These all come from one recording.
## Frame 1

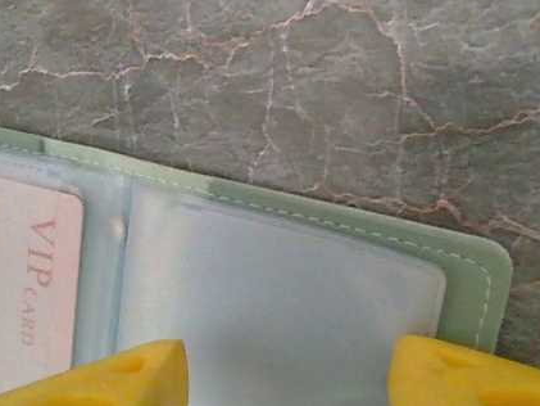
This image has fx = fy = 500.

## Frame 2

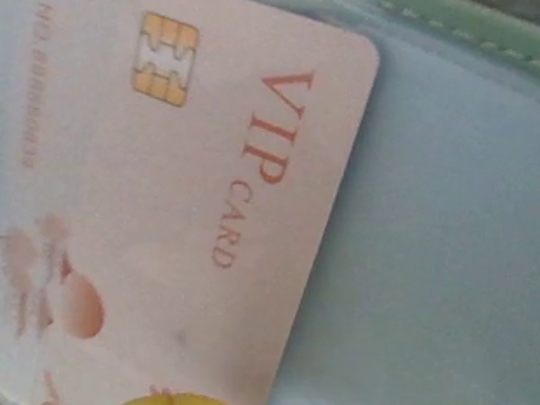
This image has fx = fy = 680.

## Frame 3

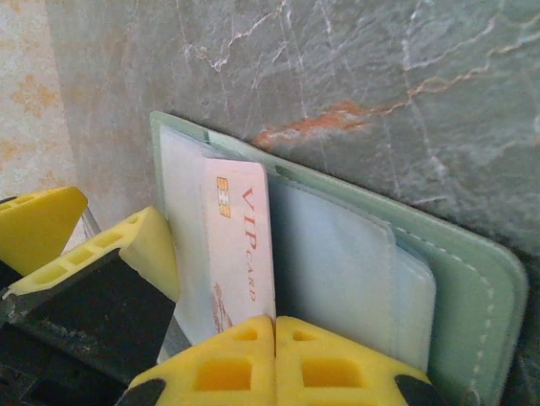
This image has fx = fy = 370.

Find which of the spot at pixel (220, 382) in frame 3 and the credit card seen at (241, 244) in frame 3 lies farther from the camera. credit card seen at (241, 244) in frame 3
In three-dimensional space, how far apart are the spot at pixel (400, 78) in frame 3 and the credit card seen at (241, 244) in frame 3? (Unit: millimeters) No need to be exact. 61
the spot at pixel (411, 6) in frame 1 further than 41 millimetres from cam yes
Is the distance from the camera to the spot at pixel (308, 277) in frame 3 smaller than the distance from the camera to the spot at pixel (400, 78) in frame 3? no
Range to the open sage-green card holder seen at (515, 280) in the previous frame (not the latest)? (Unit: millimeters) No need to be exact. 89
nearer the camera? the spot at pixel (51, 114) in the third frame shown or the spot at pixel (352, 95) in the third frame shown spot at pixel (352, 95) in the third frame shown
